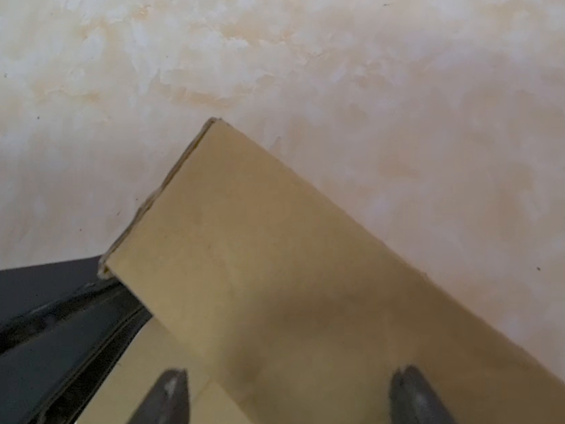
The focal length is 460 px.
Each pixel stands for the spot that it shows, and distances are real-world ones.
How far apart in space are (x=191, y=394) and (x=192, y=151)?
0.188 metres

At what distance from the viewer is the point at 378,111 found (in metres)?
0.269

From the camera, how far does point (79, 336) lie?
0.466 feet

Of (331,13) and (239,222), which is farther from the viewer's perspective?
(331,13)

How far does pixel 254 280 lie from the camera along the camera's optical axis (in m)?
0.119

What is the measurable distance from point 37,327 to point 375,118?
0.199m

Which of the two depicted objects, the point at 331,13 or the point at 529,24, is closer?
the point at 529,24

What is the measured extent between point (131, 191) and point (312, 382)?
24.1 centimetres

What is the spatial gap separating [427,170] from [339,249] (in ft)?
0.521

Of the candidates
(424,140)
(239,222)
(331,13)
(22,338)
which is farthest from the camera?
(331,13)

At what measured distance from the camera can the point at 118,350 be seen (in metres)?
0.175

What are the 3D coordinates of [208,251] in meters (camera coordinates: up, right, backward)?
(-0.009, -0.019, -0.123)

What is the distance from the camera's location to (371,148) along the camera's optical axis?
0.267m

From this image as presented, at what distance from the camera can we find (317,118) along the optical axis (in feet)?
0.923

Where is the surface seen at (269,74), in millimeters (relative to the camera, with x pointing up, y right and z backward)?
(87, -9, -297)

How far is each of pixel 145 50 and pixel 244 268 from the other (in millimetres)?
267

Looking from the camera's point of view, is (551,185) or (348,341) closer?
(348,341)

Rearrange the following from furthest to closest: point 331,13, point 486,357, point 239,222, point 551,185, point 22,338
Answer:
point 331,13
point 551,185
point 22,338
point 239,222
point 486,357

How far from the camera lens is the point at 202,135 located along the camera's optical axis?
0.131 meters

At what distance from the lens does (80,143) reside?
1.116ft

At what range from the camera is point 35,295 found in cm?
14.2

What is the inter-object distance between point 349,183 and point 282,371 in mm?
168

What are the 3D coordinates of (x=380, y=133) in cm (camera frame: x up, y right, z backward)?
(4.5, 5.8, -26.7)
